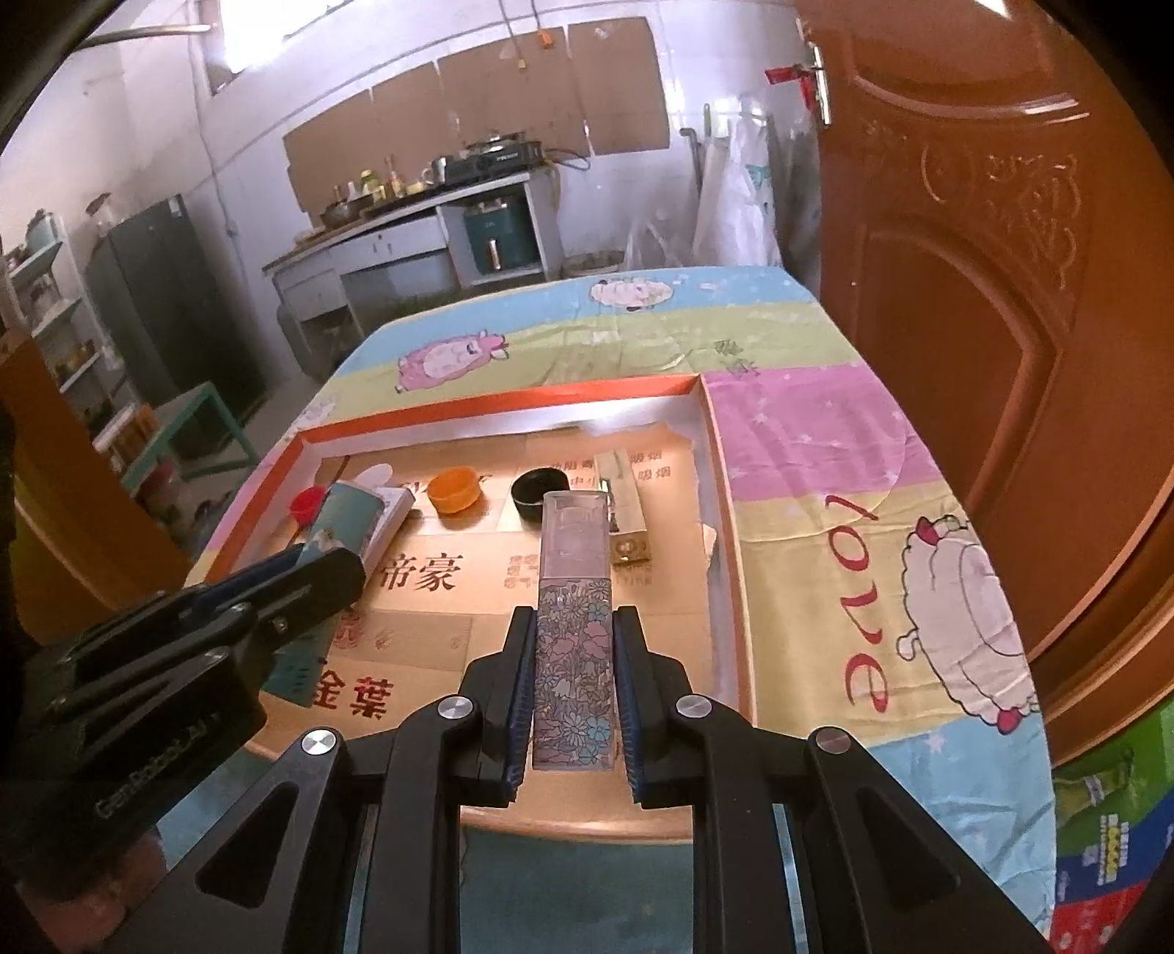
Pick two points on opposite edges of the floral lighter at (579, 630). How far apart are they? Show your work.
Physical size: about 1.9 cm
Opposite edges: (537, 630), (610, 630)
Apparent size = 610 - 537 = 73 px
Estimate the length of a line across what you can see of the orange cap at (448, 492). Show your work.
Physical size: about 3.0 cm
Opposite edges: (431, 501), (478, 478)
Apparent size = sqrt((478 - 431)^2 + (501 - 478)^2) = 52 px
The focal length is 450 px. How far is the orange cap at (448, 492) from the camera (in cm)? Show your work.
Distance = focal length * physical size / apparent size = 450 * 3.0 / 52 = 26.0 cm
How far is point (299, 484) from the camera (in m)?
0.301
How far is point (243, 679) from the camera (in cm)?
7.1
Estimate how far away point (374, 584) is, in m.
0.217
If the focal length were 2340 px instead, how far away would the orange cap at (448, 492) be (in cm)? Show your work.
Distance = focal length * physical size / apparent size = 2340 * 3.0 / 52 = 135.0 cm
